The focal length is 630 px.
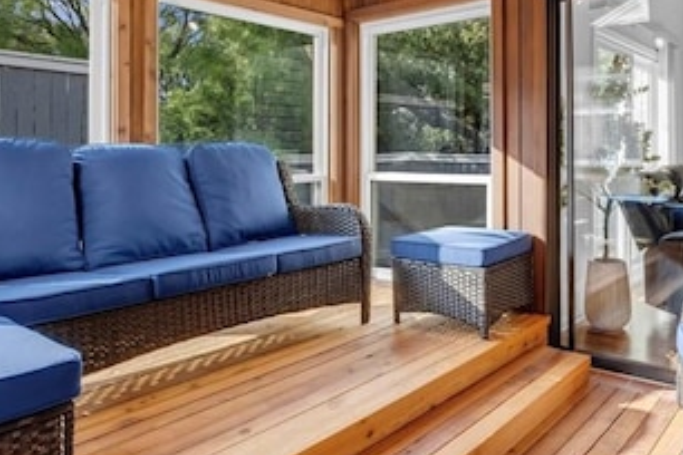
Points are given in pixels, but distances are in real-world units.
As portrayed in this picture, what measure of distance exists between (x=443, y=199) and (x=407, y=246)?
0.91m

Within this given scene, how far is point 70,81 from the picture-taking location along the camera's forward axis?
3.46 m

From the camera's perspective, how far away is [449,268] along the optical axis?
3.28 m

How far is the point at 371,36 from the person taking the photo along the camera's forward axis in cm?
444

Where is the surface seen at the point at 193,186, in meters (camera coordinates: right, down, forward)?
(-0.72, -0.23, 3.30)

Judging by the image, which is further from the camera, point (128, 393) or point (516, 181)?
point (516, 181)

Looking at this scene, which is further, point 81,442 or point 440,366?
point 440,366

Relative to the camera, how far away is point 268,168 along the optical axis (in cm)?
356

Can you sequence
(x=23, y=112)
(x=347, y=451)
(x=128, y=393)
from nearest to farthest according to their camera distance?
(x=347, y=451)
(x=128, y=393)
(x=23, y=112)

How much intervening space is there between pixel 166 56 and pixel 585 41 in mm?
2430

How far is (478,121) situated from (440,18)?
0.75 metres

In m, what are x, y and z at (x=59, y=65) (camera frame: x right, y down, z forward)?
(-1.43, -0.86, 3.41)

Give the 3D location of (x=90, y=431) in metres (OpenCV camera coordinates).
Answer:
(-0.83, 0.67, 2.41)

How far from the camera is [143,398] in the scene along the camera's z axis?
8.85 ft

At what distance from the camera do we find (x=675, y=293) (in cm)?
321

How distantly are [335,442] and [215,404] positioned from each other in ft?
1.83

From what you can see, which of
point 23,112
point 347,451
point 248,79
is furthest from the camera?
point 248,79

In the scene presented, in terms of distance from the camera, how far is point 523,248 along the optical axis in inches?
135

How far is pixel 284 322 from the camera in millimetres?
3677

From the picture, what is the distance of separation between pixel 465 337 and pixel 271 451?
4.46 ft

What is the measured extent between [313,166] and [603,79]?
2153 millimetres

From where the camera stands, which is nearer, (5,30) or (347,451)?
(347,451)

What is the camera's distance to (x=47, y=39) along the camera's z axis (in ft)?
11.0
